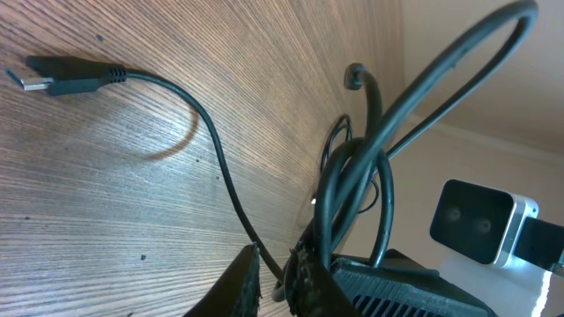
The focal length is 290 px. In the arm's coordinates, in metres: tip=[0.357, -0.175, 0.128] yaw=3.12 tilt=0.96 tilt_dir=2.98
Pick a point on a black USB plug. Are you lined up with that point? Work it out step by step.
Black USB plug: at (67, 75)
Going straight down, the gripper lands at: (81, 138)
Gap right in the image ≈ 0.003 m
Gap up in the image ≈ 0.037 m
Image right, in the arm's axes = (cos(yaw), sin(yaw)) = (cos(3.12), sin(3.12)) = (-1.000, 0.022)
Image up, in the arm's axes = (-sin(yaw), cos(yaw)) = (-0.022, -1.000)
Move = gap right · image right + gap up · image up = 0.003 · (-1.000, 0.022) + 0.037 · (-0.022, -1.000) = (-0.004, -0.037) m
New position = tip + move = (0.357, -0.175) + (-0.004, -0.037) = (0.353, -0.212) m
Length of the move = √((-0.004)² + (-0.037)²) = 0.037 m
Lined up (within 0.02 m)? 0.037 ≥ 0.02, so no
